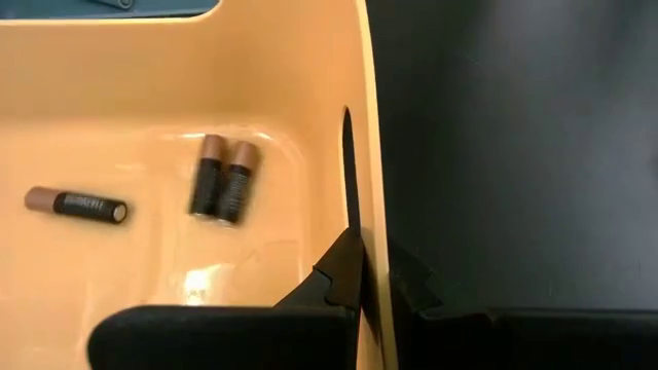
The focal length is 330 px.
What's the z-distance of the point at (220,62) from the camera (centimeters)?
about 16.6 centimeters

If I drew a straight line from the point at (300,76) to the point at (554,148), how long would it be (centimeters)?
about 17.1 centimeters

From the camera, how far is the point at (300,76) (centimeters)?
about 16.2 centimeters

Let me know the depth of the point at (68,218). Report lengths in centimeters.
about 18.3 centimeters

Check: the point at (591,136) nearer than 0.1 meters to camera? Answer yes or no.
no

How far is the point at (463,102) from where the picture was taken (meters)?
about 0.220 meters

